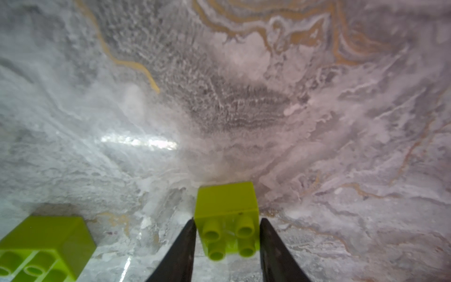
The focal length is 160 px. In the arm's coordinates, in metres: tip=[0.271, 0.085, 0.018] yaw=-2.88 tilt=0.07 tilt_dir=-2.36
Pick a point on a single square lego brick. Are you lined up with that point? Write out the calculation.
Single square lego brick: at (227, 202)
Going straight down, the gripper lands at: (226, 228)
Offset right in the picture ≈ 0.000 m
Offset up in the picture ≈ 0.022 m
Picture right, in the arm's axes = (cos(yaw), sin(yaw)) = (cos(-2.88), sin(-2.88)) = (-0.966, -0.259)
Picture up, in the arm's axes = (-sin(yaw), cos(yaw)) = (0.259, -0.966)
Move = offset right × picture right + offset up × picture up = 0.000 × (-0.966, -0.259) + 0.022 × (0.259, -0.966) = (0.006, -0.021) m
Goal = tip + move = (0.271, 0.085) + (0.006, -0.021) = (0.277, 0.064) m
Length of the move = √(0.006² + (-0.021)²) = 0.022 m
Lined up (within 0.02 m)? 0.022 ≥ 0.02, so no
